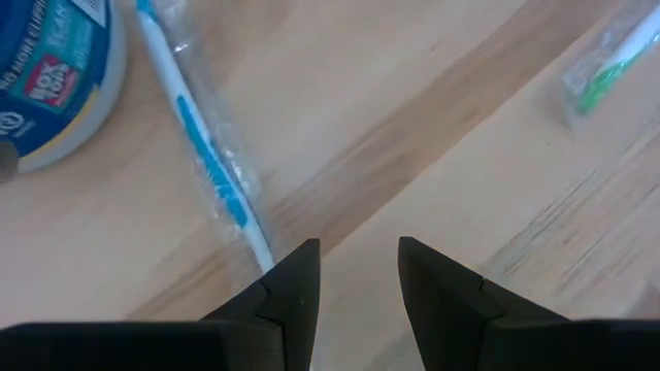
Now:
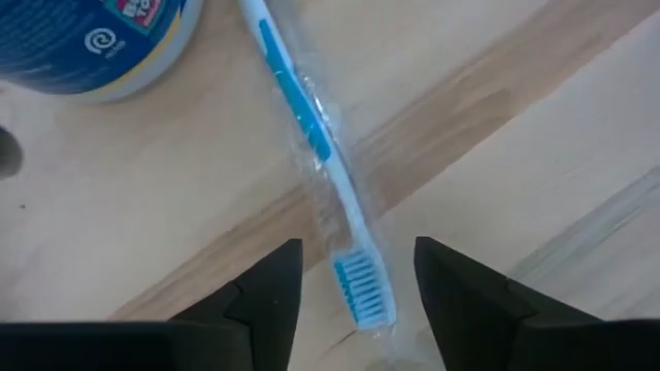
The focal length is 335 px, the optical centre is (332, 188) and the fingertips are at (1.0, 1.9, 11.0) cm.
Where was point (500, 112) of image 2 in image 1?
[402, 175]
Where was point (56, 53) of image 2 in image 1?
out of view
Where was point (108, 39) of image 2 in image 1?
[15, 121]
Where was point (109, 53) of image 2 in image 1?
[17, 132]
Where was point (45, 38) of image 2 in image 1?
out of view
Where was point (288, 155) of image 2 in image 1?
[206, 223]
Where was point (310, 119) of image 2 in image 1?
[228, 188]
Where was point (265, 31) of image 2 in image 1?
[183, 106]
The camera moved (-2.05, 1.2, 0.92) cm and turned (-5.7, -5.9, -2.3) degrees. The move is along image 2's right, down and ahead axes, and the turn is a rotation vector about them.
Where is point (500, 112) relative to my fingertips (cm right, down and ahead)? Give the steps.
In image 1: (402, 175)
Lens distortion: small
Corrected for the turn = (402, 175) rotated by (5.7, 5.9, 2.3) degrees = (441, 144)
Parallax in x = 441 - 500 = -59 px
Pixels from centre = 441 - 332 = 109 px
Depth = (focal length * move right - pixels from centre * move ahead) / parallax = (335 * (-2.05) - 109 * 0.92) / (-59) = (-686.75 - 100.28) / (-59) = -787.03 / (-59) = 13.3 cm
Right of the camera = (x - centre x) * depth / focal length = (500 - 332) * 13.3 / 335 = 6.7 cm
Down from the camera = (y - centre y) * depth / focal length = (112 - 188) * 13.3 / 335 = -3.0 cm
Offset = (right, down, depth) - fingertips = (6.7, -3.0, 13.3) - (1.0, 1.9, 11.0) = (5.7, -4.9, 2.3) cm
Between the fingers? no
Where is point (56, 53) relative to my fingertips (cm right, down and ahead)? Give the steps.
In image 1: out of view, so can't triangulate
Estimated depth ≈ 11.0 cm
Right of the camera ≈ -9.2 cm
Down from the camera ≈ -4.5 cm
Offset = (right, down, depth) - fingertips = (-9.2, -4.5, 11.0) - (1.0, 1.9, 11.0) = (-10.2, -6.4, 0.0) cm
Between the fingers? no
